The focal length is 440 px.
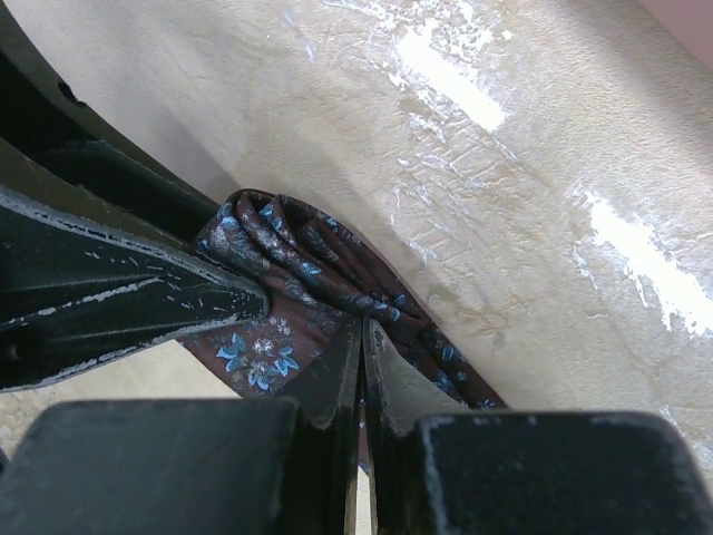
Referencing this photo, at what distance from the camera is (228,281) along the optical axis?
5.38 inches

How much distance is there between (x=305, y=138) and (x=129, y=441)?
0.536ft

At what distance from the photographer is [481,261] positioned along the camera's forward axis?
6.38 inches

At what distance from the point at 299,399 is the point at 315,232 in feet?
0.257

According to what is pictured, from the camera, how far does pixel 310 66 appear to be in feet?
0.574

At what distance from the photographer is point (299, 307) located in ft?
0.477

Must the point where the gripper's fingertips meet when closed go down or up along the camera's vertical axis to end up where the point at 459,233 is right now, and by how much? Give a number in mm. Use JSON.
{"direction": "up", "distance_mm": 33}

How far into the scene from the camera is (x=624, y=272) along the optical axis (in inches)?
5.74

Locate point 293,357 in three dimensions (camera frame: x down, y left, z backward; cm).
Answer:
(2.8, 2.4, -14.8)

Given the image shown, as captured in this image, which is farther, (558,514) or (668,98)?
(668,98)

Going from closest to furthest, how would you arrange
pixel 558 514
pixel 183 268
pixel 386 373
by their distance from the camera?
pixel 558 514, pixel 386 373, pixel 183 268

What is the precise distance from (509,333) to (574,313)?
0.023 m

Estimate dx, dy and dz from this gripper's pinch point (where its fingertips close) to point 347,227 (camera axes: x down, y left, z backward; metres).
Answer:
(-0.037, 0.006, -0.030)

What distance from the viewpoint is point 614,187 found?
14.3cm

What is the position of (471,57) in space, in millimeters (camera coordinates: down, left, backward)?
(-76, -37, -153)

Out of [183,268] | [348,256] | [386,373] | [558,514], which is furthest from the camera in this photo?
[348,256]

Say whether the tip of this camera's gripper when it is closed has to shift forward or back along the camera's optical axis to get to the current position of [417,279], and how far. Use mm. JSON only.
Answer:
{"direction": "forward", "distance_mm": 22}

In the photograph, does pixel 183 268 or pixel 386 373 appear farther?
pixel 183 268

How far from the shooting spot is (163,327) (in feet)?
0.462

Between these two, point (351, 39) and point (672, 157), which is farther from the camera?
point (351, 39)

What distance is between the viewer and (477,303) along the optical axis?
0.165 metres

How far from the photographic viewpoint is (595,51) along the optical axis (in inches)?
5.51

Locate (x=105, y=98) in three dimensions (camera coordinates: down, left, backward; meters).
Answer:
(-0.087, 0.129, -0.216)

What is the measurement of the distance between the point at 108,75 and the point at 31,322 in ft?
0.477

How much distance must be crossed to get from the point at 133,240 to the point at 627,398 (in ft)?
0.546

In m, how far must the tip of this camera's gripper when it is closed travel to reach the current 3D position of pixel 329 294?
0.016
